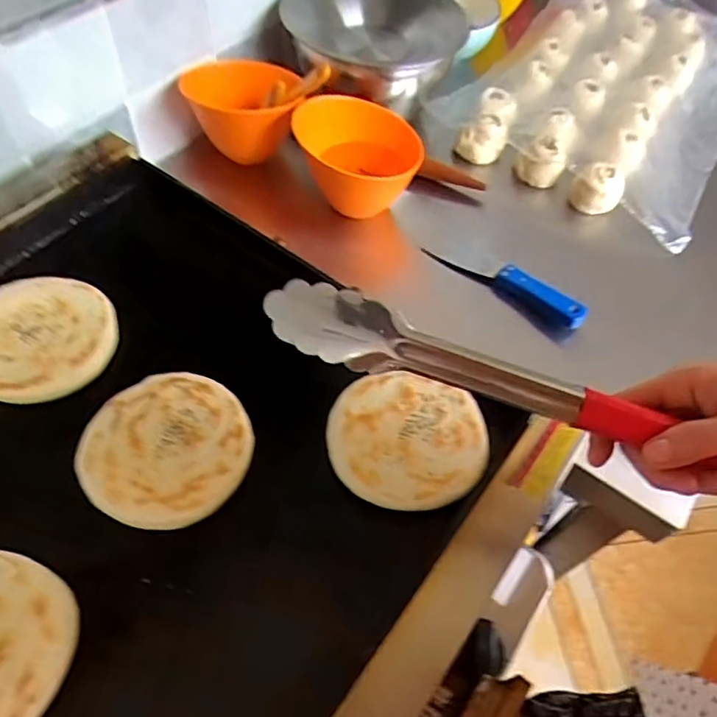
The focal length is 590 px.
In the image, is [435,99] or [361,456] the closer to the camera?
[361,456]

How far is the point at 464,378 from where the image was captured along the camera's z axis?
0.320m

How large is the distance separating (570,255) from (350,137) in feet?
1.321

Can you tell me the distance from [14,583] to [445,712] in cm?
32.9

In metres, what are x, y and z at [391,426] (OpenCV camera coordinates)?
(0.027, 0.056, 0.482)

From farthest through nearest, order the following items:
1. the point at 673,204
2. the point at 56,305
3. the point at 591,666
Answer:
1. the point at 591,666
2. the point at 673,204
3. the point at 56,305

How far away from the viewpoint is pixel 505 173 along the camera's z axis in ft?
3.066

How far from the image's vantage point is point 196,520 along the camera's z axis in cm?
43.1

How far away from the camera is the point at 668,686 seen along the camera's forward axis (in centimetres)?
28.0

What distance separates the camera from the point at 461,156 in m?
0.889

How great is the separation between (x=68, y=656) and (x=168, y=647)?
0.202 feet

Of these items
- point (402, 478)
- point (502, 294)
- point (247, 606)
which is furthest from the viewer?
point (502, 294)

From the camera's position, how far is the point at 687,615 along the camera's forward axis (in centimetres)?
123.6

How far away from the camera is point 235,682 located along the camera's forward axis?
1.302 feet

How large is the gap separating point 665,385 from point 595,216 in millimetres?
589

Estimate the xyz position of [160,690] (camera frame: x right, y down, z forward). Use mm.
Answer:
(-133, 222, 394)

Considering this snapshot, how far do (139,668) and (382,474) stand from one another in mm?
213

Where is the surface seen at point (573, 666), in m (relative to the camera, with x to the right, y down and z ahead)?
(0.446, 0.639, 1.221)

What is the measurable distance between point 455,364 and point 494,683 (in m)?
0.254

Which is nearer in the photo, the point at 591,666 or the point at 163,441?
the point at 163,441

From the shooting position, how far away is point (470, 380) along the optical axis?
1.053 feet

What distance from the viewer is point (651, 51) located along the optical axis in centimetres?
117.7

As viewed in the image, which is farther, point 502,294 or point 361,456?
point 502,294
